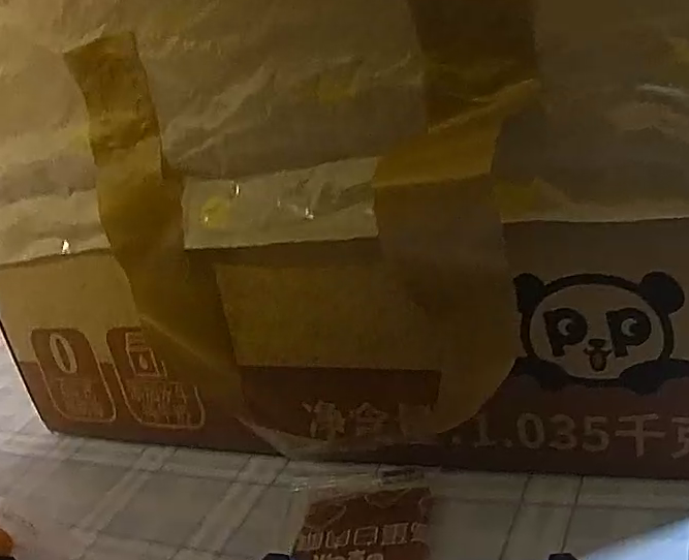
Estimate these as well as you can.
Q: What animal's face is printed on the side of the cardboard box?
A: A panda
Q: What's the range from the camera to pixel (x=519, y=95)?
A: 0.180 metres
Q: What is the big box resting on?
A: A light surface with a checked pattern
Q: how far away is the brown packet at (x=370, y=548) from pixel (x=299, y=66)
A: 0.135 metres
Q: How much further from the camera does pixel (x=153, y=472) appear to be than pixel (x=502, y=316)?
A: 0.082 metres
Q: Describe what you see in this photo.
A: A large cardboard box, brown with a darker reddish-brown band along the bottom, fills most of the view and is sealed with strips of yellowish-brown tape. Its side is printed with a cartoon face, Chinese characters and numbers. It stands on a light checked surface, with a small brown packet in front of it.
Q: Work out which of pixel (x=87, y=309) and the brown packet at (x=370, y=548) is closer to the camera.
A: The brown packet at (x=370, y=548)
